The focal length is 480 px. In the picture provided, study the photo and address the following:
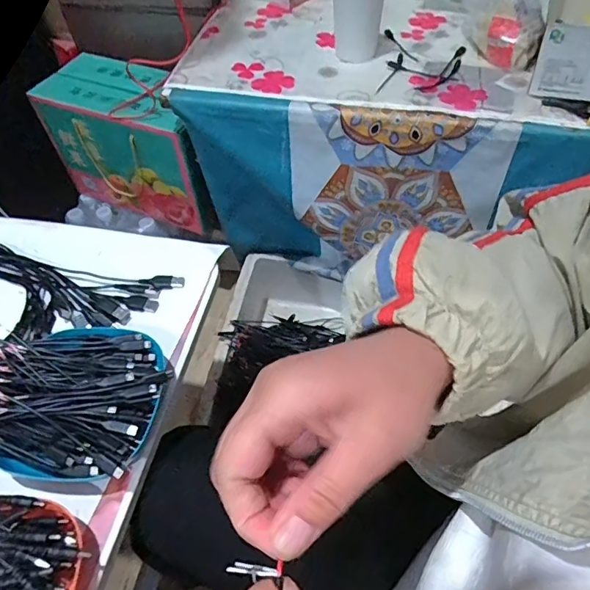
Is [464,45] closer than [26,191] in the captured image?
Yes

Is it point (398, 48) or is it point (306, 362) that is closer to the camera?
point (306, 362)

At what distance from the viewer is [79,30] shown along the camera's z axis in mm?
923

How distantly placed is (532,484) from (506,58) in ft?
2.165

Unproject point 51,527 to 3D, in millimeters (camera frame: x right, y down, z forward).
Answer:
(-179, 171, 355)

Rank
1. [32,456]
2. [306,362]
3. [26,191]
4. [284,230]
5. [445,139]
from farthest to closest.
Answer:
[26,191] → [284,230] → [445,139] → [32,456] → [306,362]

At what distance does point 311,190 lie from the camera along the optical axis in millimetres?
792

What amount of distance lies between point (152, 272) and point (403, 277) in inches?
13.63

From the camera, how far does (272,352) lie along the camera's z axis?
0.819 meters

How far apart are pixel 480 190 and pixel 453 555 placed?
0.591 meters

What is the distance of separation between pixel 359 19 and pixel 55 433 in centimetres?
67.6

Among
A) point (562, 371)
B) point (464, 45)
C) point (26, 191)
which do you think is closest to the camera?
point (562, 371)

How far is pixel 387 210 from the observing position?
31.21 inches

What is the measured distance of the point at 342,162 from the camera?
74.1 centimetres

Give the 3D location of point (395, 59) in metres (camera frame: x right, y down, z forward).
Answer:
(0.157, -0.368, 0.752)

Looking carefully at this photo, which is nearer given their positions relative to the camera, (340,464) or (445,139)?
(340,464)

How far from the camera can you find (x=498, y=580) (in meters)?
0.245

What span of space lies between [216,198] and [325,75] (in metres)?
0.290

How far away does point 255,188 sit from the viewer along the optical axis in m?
0.846

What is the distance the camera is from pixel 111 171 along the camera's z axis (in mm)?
937

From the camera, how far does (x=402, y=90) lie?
0.700 metres

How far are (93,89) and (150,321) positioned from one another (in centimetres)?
58.1

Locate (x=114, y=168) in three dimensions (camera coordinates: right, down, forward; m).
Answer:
(-0.346, -0.243, 0.927)
